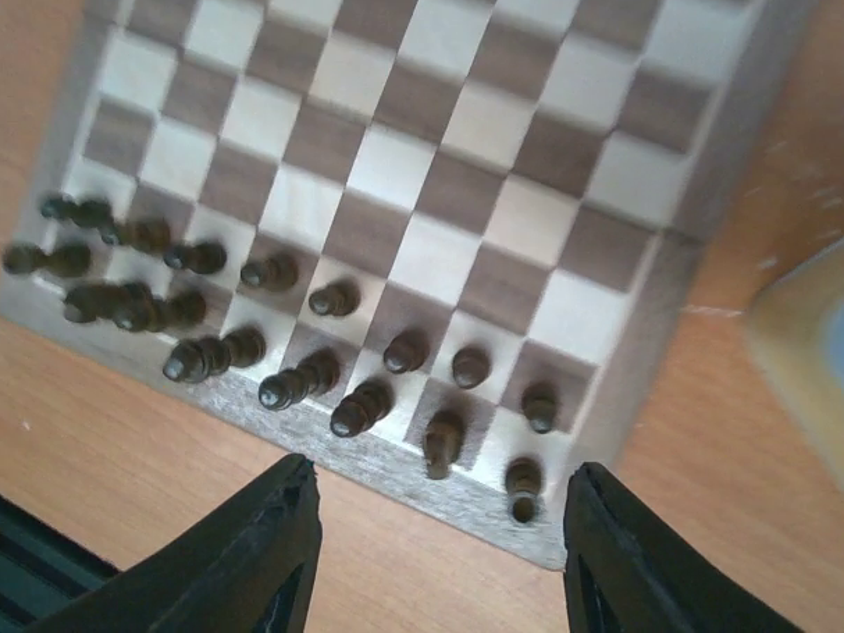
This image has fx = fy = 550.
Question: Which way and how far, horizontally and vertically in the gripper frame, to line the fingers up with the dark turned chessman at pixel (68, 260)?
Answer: It's 16.6 centimetres left and 2.2 centimetres down.

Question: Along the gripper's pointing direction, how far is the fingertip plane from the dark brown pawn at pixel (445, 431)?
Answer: Roughly 9.4 centimetres ahead of the tips.

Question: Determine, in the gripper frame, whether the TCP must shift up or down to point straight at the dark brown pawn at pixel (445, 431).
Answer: Move the gripper down.

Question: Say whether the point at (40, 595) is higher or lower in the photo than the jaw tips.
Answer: The point at (40, 595) is lower in the photo.

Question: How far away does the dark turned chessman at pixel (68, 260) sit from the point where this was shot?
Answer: The depth is 23.5 centimetres.

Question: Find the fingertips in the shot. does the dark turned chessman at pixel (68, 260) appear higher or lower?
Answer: The dark turned chessman at pixel (68, 260) is higher in the shot.

